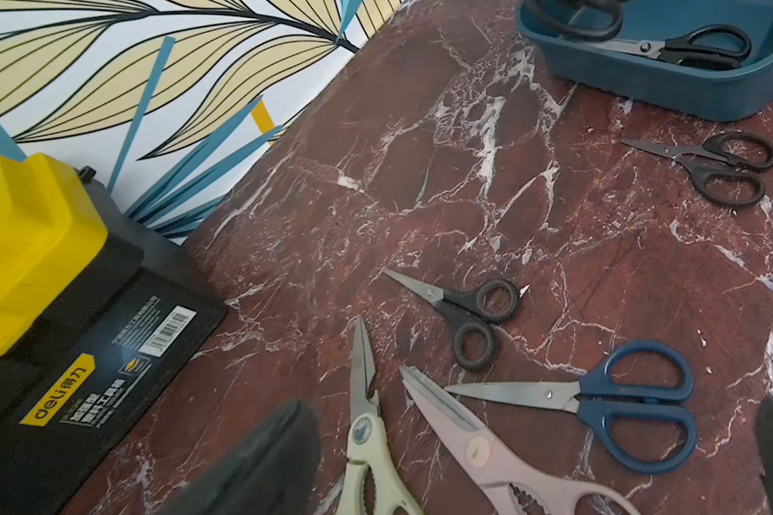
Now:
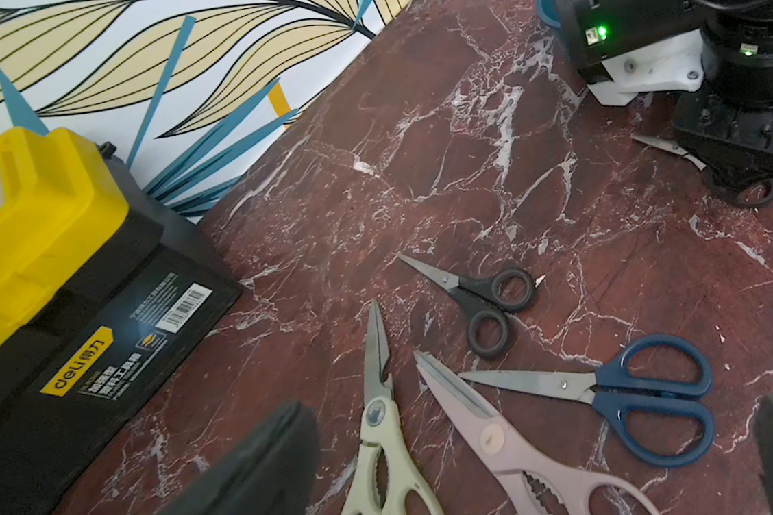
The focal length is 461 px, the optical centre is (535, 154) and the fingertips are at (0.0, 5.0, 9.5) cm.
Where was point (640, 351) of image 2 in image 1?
[623, 358]
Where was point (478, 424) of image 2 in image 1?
[464, 438]
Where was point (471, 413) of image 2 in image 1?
[458, 427]
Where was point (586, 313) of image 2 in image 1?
[570, 321]
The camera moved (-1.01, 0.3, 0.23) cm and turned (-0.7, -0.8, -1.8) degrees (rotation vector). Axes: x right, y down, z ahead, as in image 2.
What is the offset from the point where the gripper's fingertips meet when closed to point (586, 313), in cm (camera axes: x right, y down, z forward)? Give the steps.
In image 1: (570, 321)
Lens distortion: small
Corrected for the turn = (570, 321) rotated by (0.7, 0.8, 1.8) degrees = (571, 316)
Parallax in x = 571 − 586 = -15 px
Pixels from centre = 571 − 535 = 36 px
Depth = (focal length × move right − pixels from centre × move ahead) ÷ parallax = (461 × (-1.01) − 36 × 0.23) ÷ (-15) = (-465.61 − 8.28) ÷ (-15) = -473.89 ÷ (-15) = 31.6 cm
Right of the camera ≈ 3.5 cm
Down from the camera ≈ 10.2 cm
Offset = (right, down, depth) − fingertips = (3.5, 10.2, 31.6) − (0.0, 5.0, 9.5) = (3.5, 5.2, 22.1) cm
If I closed now, would that point be between the fingertips? no
